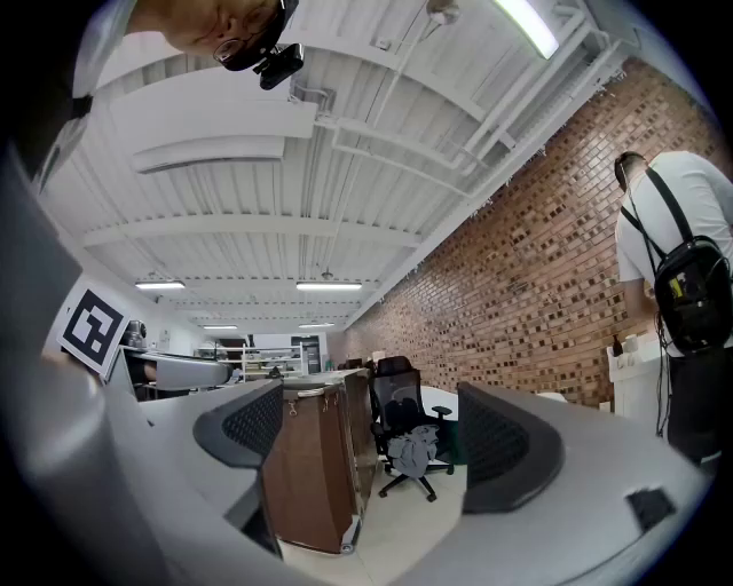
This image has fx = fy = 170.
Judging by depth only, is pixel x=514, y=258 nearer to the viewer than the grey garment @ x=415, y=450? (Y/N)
N.
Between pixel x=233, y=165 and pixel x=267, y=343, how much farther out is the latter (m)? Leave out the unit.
3.78
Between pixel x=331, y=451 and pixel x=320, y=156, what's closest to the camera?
pixel x=331, y=451
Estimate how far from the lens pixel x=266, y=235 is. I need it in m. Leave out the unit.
2.16
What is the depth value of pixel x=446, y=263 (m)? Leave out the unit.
2.13
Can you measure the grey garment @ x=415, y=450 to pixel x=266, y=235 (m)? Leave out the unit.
2.90
